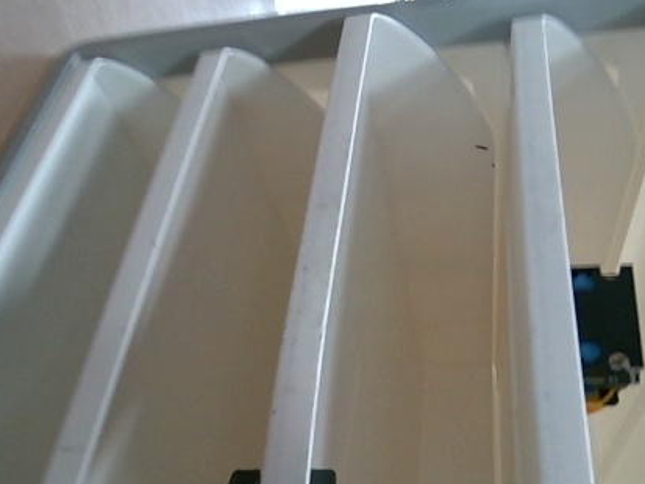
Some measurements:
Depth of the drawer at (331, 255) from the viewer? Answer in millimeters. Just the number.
181
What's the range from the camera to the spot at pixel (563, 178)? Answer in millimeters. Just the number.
295
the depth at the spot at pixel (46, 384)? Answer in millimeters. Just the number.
247
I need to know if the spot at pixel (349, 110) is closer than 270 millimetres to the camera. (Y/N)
Y
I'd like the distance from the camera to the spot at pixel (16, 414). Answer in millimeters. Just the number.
230
